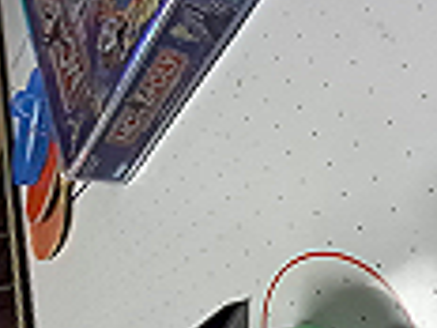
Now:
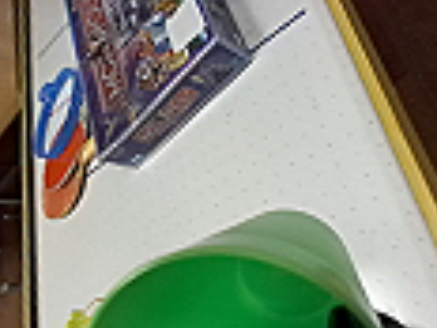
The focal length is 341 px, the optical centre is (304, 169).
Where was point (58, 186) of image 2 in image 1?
[39, 218]
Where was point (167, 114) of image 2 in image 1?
[147, 97]
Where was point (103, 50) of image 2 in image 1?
[59, 29]
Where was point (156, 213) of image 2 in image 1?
[157, 242]
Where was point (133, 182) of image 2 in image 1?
[124, 203]
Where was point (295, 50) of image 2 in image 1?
out of view
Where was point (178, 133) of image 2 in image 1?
[172, 124]
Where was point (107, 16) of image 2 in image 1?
out of view
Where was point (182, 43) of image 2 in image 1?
out of view
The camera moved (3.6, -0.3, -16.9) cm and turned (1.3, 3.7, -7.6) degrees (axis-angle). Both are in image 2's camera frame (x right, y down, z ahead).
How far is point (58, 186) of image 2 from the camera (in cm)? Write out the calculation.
In image 1: (39, 218)
Lens distortion: small
Corrected for the turn = (39, 218) rotated by (-1.3, -3.7, 7.6) degrees = (-4, 190)
Shift in x = -4 - 58 = -62 px
Pixels from centre = -4 - 304 = -308 px
Depth = (focal length * move right - pixels from centre * move ahead) / shift = (341 * 3.6 - (-308) * (-16.9)) / (-62) = (1227.6 - 5205.2) / (-62) = -3977.6 / (-62) = 64.2 cm
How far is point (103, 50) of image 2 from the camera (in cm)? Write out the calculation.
In image 1: (59, 29)
Lens distortion: small
Corrected for the turn = (59, 29) rotated by (-1.3, -3.7, 7.6) degrees = (48, -2)
Shift in x = 48 - 103 = -55 px
Pixels from centre = 48 - 304 = -256 px
Depth = (focal length * move right - pixels from centre * move ahead) / shift = (341 * 3.6 - (-256) * (-16.9)) / (-55) = (1227.6 - 4326.4) / (-55) = -3098.8 / (-55) = 56.3 cm
